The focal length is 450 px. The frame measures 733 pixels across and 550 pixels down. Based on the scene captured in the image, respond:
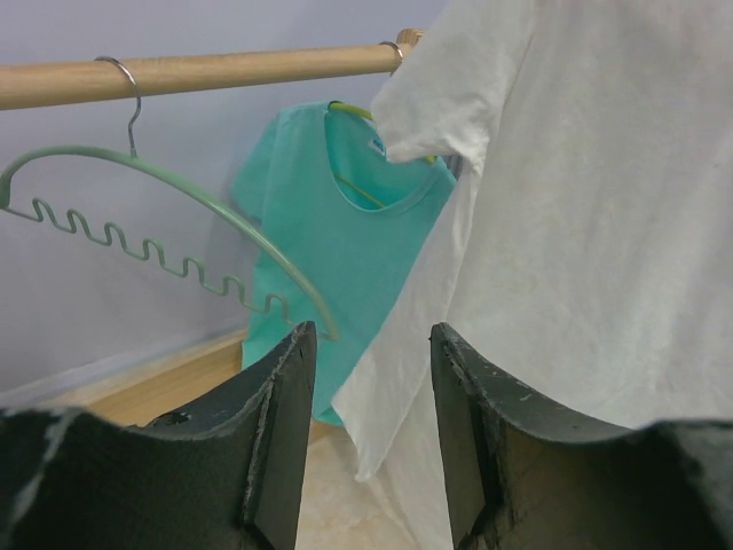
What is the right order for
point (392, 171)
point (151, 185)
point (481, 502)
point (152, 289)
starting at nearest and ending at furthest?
point (481, 502) < point (392, 171) < point (151, 185) < point (152, 289)

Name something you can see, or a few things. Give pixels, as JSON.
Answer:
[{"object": "t-shirt", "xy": [597, 229]}]

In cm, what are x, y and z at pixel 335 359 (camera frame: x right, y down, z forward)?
(-6.1, 13.6, 73.2)

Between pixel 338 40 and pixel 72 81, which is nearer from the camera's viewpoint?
pixel 72 81

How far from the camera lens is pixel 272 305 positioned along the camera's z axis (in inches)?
30.41

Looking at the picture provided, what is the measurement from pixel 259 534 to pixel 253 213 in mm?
696

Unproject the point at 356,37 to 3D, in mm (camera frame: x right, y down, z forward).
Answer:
(-27, -404, 754)

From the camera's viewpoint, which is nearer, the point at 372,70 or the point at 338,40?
the point at 372,70

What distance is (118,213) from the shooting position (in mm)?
690

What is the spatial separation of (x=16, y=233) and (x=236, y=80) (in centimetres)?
45.7

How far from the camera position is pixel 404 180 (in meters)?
0.555

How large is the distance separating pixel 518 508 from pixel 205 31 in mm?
716

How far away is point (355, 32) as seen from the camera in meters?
0.747

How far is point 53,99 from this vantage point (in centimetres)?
31.8

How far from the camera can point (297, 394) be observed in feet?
0.364

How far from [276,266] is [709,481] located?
2.433 feet

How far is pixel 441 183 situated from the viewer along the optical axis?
0.505 meters

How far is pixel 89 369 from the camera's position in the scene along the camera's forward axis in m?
0.800
